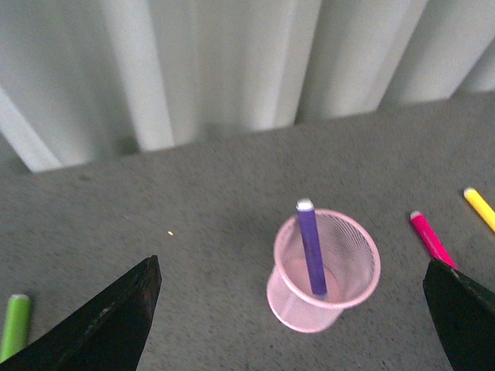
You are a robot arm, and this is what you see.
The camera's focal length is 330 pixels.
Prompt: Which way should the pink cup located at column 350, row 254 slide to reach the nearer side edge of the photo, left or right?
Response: right

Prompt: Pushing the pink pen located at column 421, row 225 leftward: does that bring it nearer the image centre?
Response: yes

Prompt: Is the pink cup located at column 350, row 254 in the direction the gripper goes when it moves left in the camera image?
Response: no

